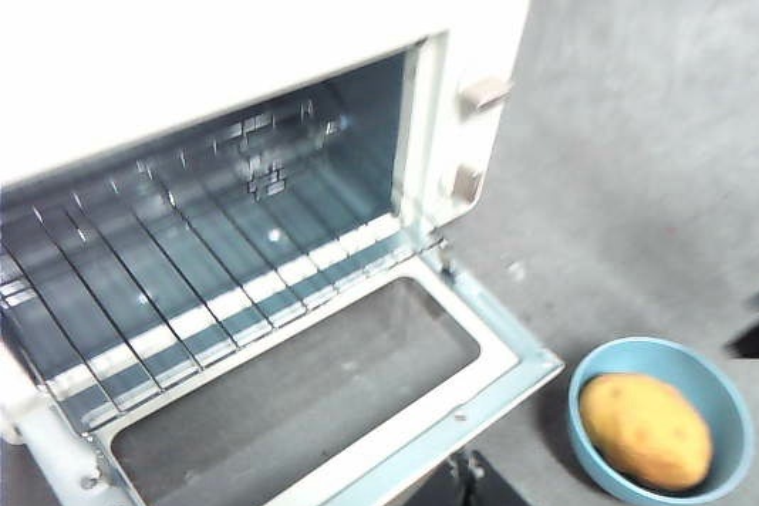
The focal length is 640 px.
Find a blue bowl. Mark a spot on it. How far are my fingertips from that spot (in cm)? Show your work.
Where the fingertips would meet: pixel (470, 496), depth: about 12.3 cm
Blue bowl: pixel (668, 361), depth: about 46.5 cm
Forward = object depth - fingertip depth = 46.5 - 12.3 = 34.2 cm
Right of the fingertips: about 14.5 cm
Down from the fingertips: about -1.5 cm
Total distance = sqrt(forward^2 + right^2 + down^2) = sqrt(34.2^2 + 14.5^2 + (-1.5)^2) = 37.2 cm
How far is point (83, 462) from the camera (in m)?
0.387
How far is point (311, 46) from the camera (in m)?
0.324
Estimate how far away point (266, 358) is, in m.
0.466
